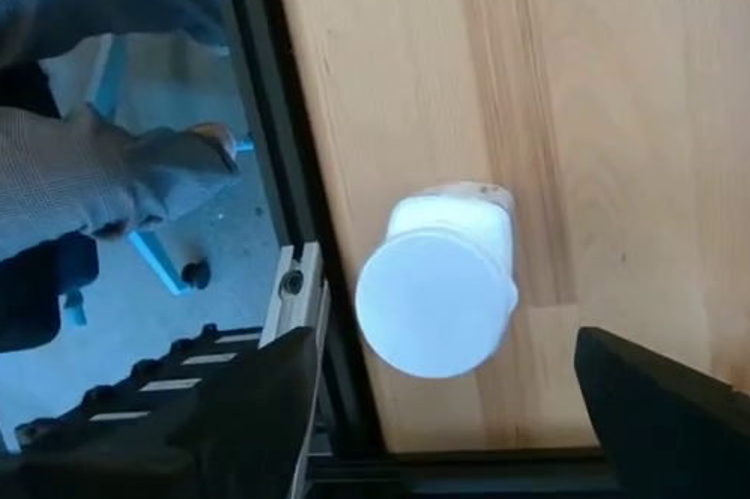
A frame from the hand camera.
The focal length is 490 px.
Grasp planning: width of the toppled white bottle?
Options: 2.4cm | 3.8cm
3.8cm
